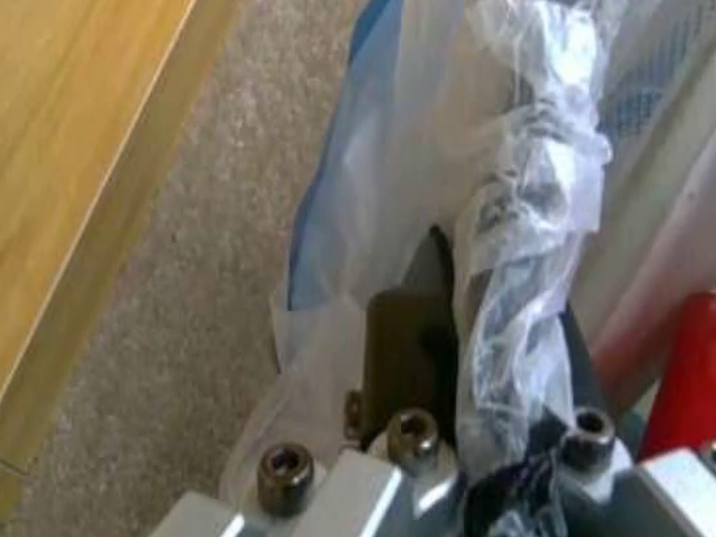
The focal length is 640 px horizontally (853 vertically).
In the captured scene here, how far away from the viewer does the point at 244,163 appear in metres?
0.373

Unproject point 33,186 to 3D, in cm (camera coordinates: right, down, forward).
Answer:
(-12.0, -2.3, 24.4)

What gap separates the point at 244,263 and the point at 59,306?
121mm

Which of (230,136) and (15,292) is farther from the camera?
(230,136)

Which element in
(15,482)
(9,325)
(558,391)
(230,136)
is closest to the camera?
(558,391)

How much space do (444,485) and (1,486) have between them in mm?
236

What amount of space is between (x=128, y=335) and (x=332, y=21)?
0.646 feet

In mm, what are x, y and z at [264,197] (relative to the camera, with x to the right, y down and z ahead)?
(-53, -31, 374)

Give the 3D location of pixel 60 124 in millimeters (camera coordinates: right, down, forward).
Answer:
(-114, -41, 253)

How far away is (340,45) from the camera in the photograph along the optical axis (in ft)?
1.359

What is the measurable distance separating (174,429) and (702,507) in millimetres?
288

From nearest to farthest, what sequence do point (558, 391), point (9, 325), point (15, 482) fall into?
point (558, 391) < point (9, 325) < point (15, 482)

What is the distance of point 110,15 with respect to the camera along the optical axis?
0.883 feet

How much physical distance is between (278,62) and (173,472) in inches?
7.54

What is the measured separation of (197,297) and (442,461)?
26.5 cm

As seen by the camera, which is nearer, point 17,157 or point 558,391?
point 558,391

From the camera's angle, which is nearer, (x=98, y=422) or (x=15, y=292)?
(x=15, y=292)

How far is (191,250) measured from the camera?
35.1 centimetres

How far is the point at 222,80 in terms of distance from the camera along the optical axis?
38.1 cm

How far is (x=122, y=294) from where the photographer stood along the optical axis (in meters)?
0.335

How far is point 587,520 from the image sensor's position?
0.096 m

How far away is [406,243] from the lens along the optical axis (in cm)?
13.7

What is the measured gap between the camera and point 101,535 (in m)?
0.307
